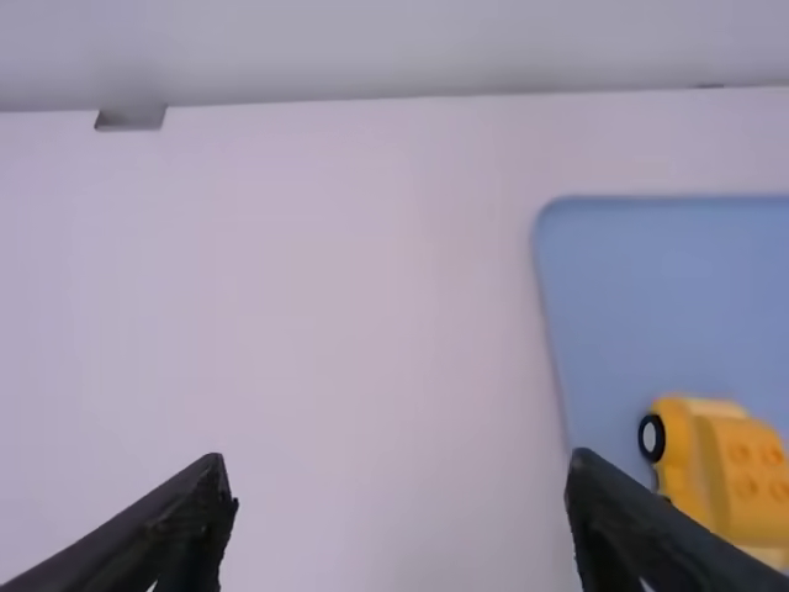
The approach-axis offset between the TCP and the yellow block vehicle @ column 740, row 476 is 10.6 cm.
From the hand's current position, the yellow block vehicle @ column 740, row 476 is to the right.
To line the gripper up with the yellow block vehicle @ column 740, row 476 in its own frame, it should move 16.9 cm right and 10.9 cm down.
